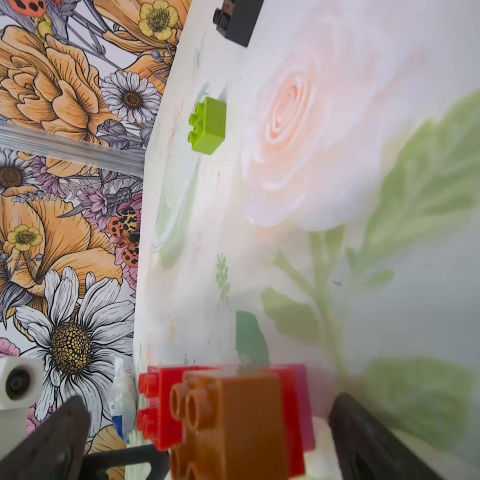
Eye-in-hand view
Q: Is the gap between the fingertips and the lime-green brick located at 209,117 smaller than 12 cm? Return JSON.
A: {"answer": false}
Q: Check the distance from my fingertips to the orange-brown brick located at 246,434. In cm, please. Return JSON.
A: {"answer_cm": 2.4}
